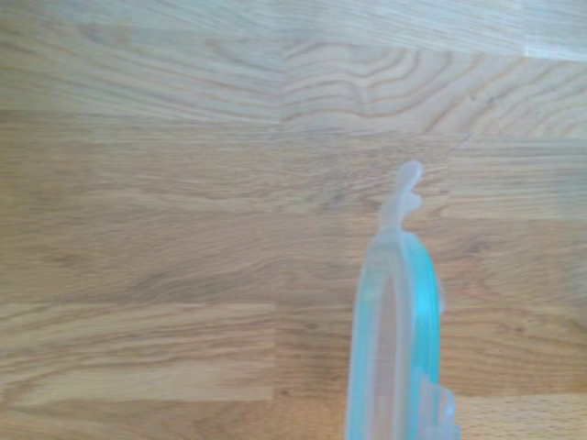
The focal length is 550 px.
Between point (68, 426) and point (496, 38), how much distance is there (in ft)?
1.07

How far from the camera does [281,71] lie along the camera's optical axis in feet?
1.04

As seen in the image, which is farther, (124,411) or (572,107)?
(572,107)

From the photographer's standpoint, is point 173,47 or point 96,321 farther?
point 173,47

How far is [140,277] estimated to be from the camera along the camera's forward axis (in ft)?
0.95

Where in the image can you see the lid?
(396, 348)

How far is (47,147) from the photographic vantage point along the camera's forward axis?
0.29 meters

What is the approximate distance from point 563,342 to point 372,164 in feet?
0.49

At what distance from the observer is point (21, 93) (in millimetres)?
292

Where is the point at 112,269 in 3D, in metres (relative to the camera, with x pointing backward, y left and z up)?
(-0.288, 0.099, -0.024)

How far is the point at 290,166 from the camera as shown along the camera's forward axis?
1.016ft

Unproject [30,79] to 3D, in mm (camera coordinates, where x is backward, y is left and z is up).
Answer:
(-294, 143, 76)

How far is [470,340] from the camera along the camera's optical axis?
12.31 inches

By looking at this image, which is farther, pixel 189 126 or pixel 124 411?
pixel 189 126

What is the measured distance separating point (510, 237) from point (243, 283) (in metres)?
0.16

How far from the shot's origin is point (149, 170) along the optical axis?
0.30m

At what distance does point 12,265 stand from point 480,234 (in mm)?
254

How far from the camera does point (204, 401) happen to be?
287 mm
